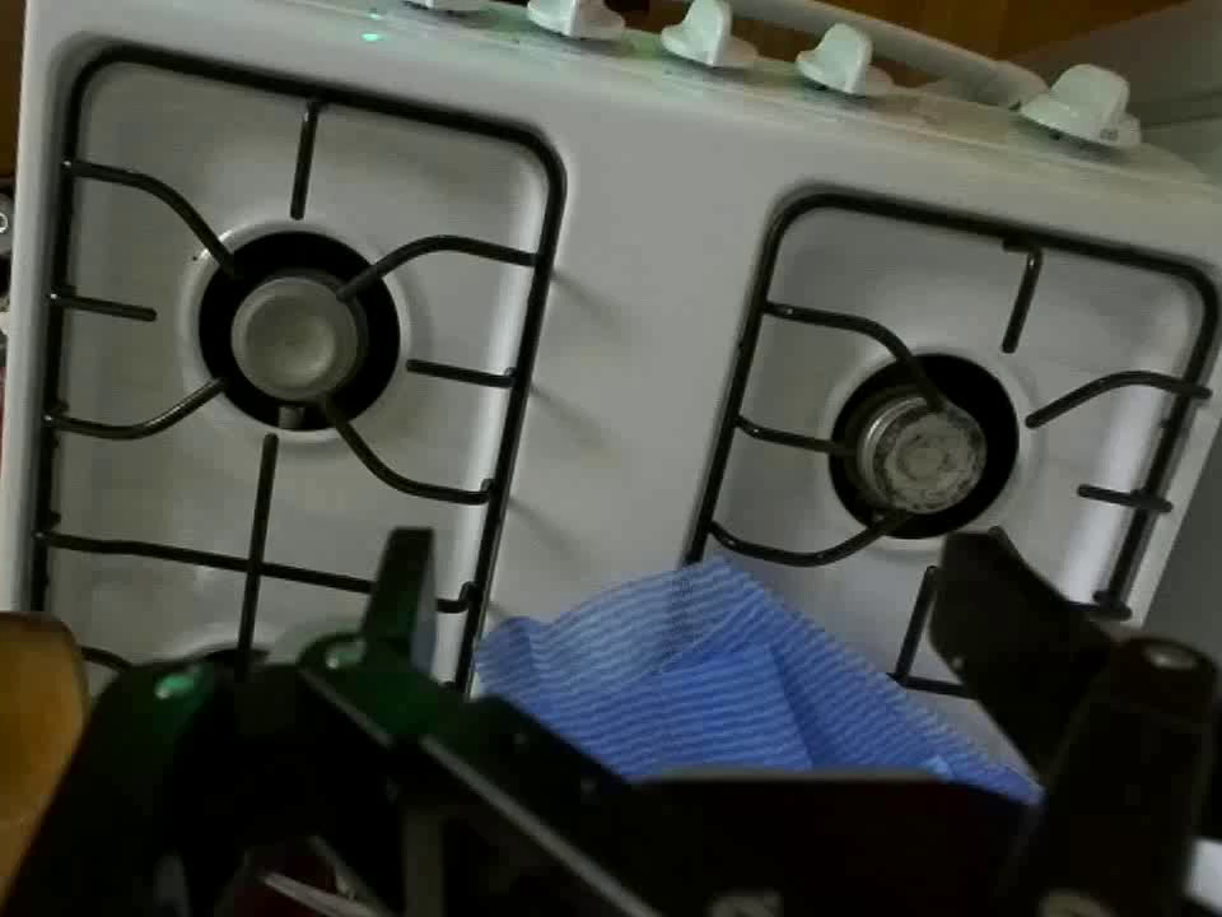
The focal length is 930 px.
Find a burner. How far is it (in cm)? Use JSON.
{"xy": [298, 345], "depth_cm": 46.0}
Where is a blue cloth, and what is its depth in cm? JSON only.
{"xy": [682, 676], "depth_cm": 46.7}
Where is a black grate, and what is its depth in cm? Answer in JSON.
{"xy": [326, 97], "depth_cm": 43.2}
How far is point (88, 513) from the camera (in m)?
0.488
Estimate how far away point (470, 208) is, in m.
0.451
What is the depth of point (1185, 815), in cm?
8.2
